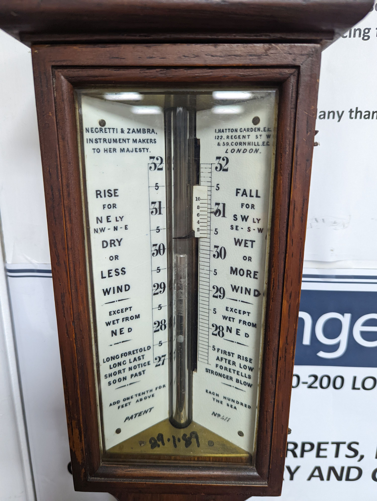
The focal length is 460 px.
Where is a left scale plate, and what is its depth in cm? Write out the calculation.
Pixel: (127, 260)
Opposite edges: (119, 102), (132, 436)
Size in the image = sqrt((132 - 119)^2 + (436 - 102)^2) = 334 px
True size ≈ 20.9 cm
Distance from the camera = focal length * true size / size in the image = 460 * 20.9 / 334 = 28.8 cm
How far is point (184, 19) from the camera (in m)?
0.228
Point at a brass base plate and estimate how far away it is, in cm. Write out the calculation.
Pixel: (179, 445)
Opposite edges: (108, 449), (250, 454)
Size in the image = sqrt((250 - 108)^2 + (454 - 449)^2) = 142 px
True size ≈ 9.5 cm
Distance from the camera = focal length * true size / size in the image = 460 * 9.5 / 142 = 30.8 cm
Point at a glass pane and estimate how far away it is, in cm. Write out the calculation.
Pixel: (177, 265)
Opposite edges: (177, 90), (177, 458)
Size in the image = 458 - 90 = 368 px
True size ≈ 23.3 cm
Distance from the camera = focal length * true size / size in the image = 460 * 23.3 / 368 = 29.1 cm
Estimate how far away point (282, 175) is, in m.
0.251
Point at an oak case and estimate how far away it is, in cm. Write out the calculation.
Pixel: (74, 264)
Opposite edges: (175, 46), (179, 492)
Size in the image = sqrt((179 - 175)^2 + (492 - 46)^2) = 446 px
True size ≈ 24.7 cm
Distance from the camera = focal length * true size / size in the image = 460 * 24.7 / 446 = 25.5 cm
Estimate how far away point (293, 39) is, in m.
0.239
